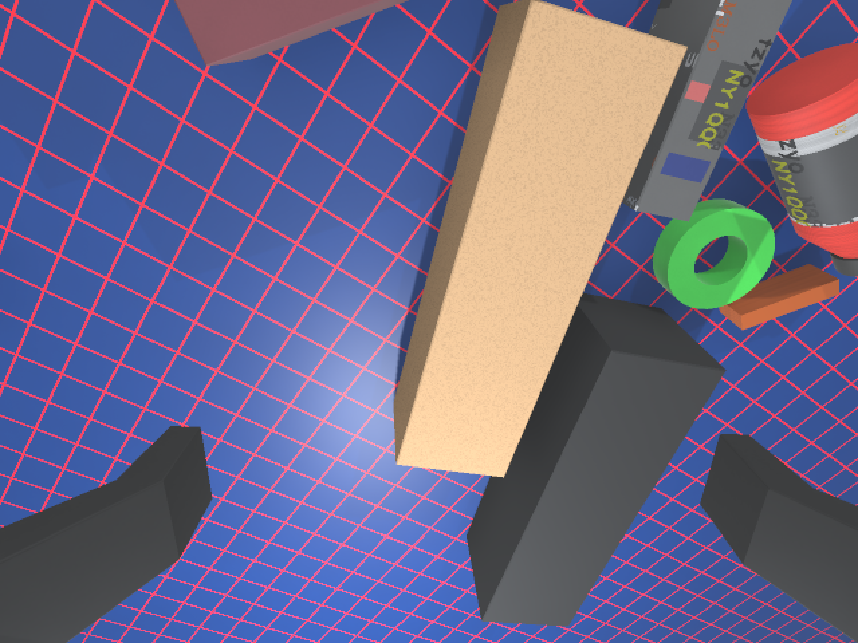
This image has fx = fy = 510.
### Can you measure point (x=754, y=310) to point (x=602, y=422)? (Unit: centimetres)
12.7cm.

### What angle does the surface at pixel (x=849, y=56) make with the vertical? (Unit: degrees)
0 degrees.

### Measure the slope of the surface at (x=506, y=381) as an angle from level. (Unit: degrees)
0 degrees.

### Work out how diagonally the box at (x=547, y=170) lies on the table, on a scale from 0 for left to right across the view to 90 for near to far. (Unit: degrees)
76 degrees.

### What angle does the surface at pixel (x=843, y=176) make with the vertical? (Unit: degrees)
64 degrees.

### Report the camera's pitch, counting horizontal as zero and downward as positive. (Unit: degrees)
61 degrees.

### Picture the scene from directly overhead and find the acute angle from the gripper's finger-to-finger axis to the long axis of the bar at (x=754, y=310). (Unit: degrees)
24 degrees.

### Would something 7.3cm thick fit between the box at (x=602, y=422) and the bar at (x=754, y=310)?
No.

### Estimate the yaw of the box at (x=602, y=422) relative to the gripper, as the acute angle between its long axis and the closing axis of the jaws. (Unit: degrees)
78 degrees.

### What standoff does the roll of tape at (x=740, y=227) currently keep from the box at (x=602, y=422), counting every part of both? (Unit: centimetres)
1.2cm.

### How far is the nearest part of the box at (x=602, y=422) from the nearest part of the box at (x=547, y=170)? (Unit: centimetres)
2.0cm.

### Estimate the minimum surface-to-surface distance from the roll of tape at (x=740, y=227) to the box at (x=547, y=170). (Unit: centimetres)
6.5cm.

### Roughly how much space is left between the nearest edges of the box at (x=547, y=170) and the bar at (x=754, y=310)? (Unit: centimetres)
12.5cm.

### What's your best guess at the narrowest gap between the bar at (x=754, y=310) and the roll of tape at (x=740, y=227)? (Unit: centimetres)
0.8cm.

